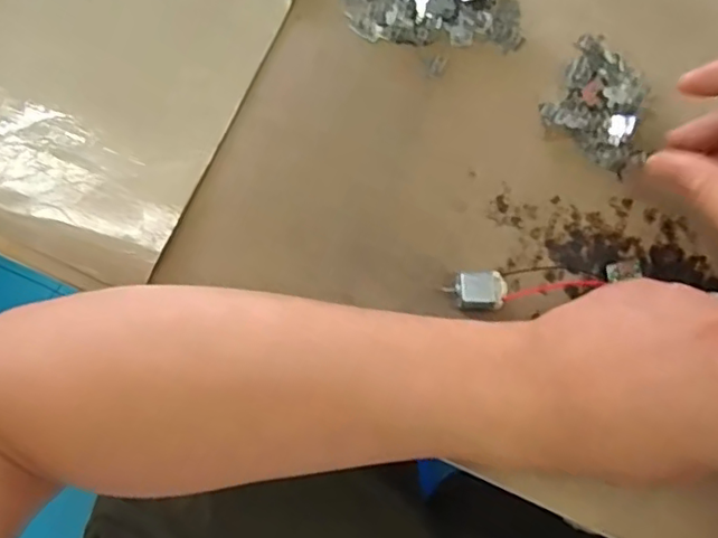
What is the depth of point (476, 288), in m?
0.322
